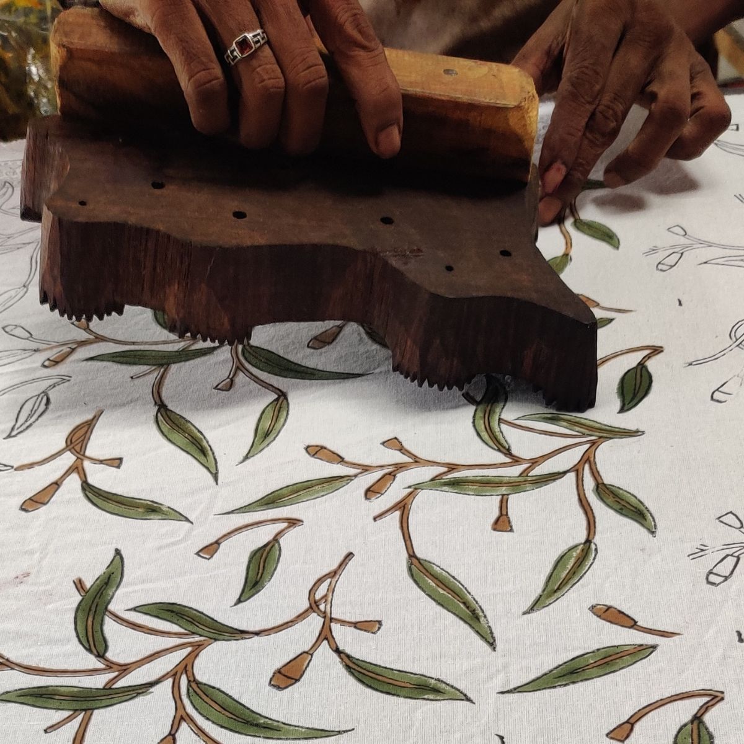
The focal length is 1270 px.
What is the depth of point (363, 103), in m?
0.47
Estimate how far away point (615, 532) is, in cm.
41.7
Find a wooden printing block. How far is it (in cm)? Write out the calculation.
Pixel: (307, 219)
Opposite edges: (26, 152), (593, 317)
Apparent span = √((593 - 26)² + (317 - 152)²) = 591 px
Actual span ≈ 21.7 cm
Distance from the camera = focal length · actual span / apparent span = 1270 · 21.7 / 591 = 46.6 cm
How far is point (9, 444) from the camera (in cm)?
45.5
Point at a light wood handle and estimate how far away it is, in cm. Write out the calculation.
Pixel: (431, 93)
Opposite edges: (55, 63), (535, 126)
Apparent span = √((535 - 55)² + (126 - 63)²) = 484 px
Actual span ≈ 18.7 cm
Distance from the camera = focal length · actual span / apparent span = 1270 · 18.7 / 484 = 49.1 cm
